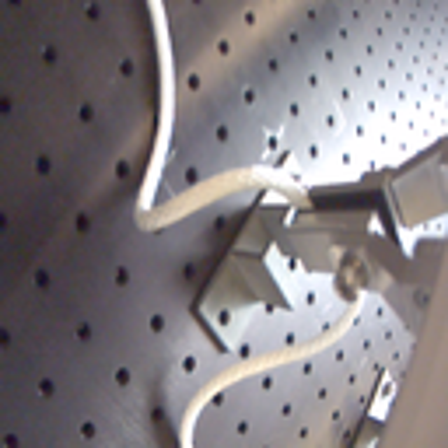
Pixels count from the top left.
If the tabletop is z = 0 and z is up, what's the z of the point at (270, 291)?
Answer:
19 mm
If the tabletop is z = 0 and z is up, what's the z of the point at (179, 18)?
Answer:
0 mm
